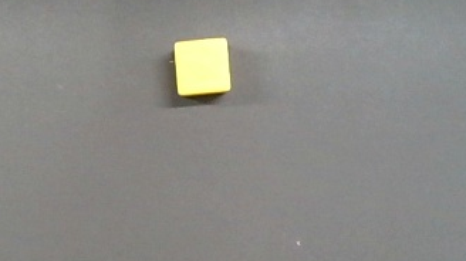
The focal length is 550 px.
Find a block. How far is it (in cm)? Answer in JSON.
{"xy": [202, 67], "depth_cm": 52.1}
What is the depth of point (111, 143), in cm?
58.3
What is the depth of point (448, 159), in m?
0.570
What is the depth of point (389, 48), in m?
0.555
